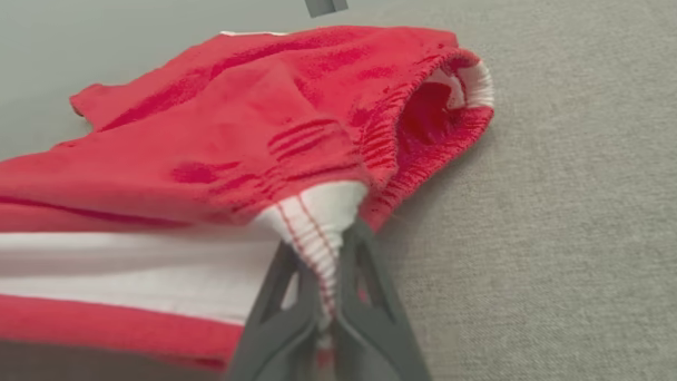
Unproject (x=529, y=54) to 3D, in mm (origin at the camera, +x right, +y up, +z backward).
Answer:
(98, 71, -287)

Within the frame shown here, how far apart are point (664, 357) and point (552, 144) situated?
3.82 inches

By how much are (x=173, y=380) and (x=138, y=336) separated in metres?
0.081

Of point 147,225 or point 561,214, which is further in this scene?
point 561,214

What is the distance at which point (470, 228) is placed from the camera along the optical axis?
0.678ft

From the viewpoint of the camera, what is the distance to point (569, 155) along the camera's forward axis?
222 mm

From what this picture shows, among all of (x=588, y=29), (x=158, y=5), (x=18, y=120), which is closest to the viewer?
(x=588, y=29)

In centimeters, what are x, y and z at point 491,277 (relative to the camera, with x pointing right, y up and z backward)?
(5.2, -3.0, -18.9)

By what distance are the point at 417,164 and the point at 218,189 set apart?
12.4 cm

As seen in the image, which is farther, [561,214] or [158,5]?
[158,5]

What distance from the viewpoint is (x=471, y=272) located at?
0.194 meters

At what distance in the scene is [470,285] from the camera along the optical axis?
7.48 inches

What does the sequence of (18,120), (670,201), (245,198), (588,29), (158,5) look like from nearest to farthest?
(245,198)
(670,201)
(588,29)
(18,120)
(158,5)

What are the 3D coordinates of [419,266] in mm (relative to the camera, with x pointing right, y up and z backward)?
(29, -28, -201)

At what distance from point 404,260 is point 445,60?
8.0 cm

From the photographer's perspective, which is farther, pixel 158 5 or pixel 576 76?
pixel 158 5

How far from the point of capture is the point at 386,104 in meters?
0.191

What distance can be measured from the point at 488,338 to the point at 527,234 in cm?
4.4

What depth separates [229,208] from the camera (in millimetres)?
107

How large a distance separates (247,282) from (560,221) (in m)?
0.126

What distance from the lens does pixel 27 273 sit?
5.41 inches

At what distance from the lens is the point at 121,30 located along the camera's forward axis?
813mm

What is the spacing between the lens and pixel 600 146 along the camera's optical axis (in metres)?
0.220
